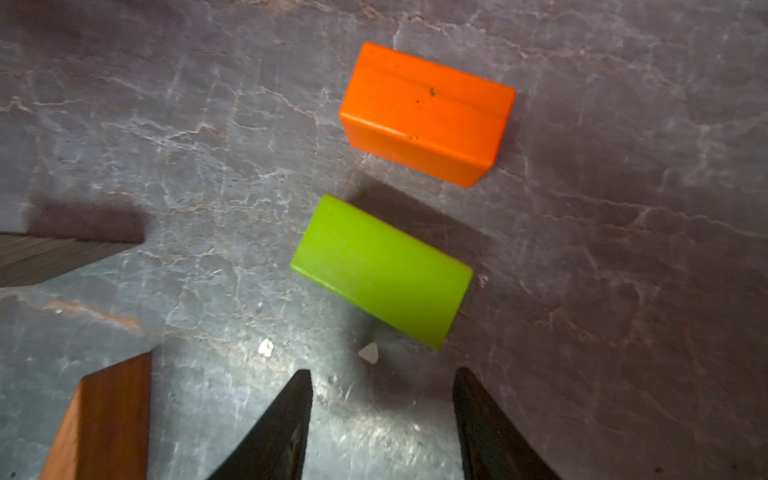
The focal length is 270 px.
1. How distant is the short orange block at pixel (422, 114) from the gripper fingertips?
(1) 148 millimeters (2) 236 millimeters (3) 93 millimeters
3
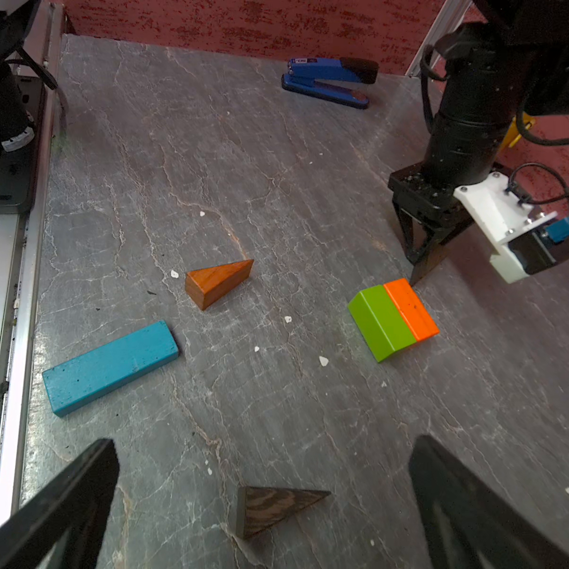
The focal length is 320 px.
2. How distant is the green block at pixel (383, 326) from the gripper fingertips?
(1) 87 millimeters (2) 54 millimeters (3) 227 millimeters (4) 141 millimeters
3
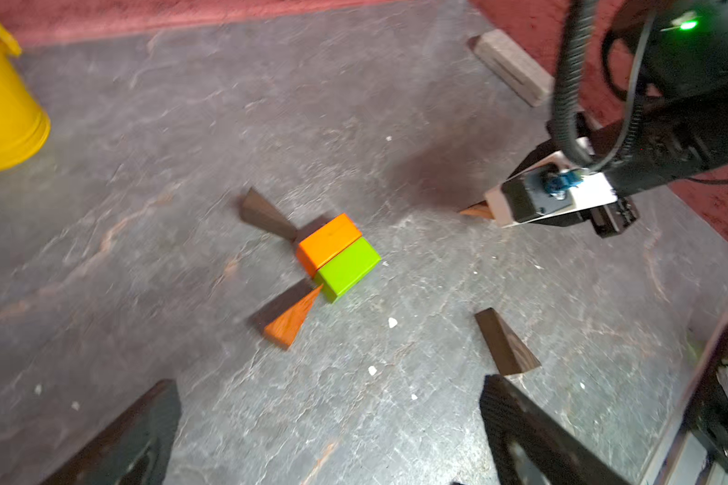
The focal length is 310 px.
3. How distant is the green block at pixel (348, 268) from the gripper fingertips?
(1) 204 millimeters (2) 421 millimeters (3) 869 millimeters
1
